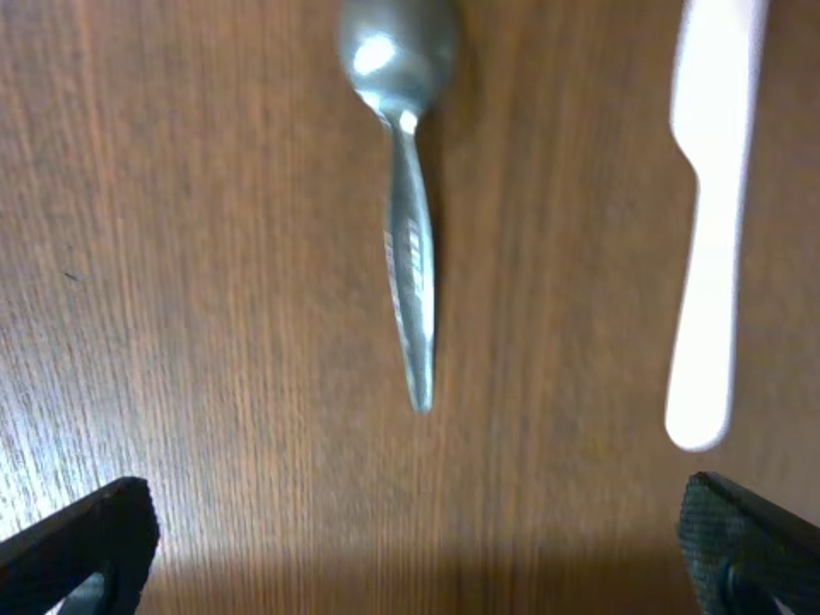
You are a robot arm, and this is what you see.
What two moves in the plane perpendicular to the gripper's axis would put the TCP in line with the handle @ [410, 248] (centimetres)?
left 0.3; up 1.7
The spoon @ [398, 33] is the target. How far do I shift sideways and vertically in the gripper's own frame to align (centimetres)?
left 0.5; up 7.3
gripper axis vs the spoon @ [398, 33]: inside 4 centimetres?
Nope
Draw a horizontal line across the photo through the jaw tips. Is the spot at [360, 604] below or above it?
Below
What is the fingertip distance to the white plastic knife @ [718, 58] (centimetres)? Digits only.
15.0
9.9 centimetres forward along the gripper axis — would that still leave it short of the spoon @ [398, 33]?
Nope
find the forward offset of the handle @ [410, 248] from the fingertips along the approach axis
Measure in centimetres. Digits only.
8.2
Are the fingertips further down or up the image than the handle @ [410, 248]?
Down
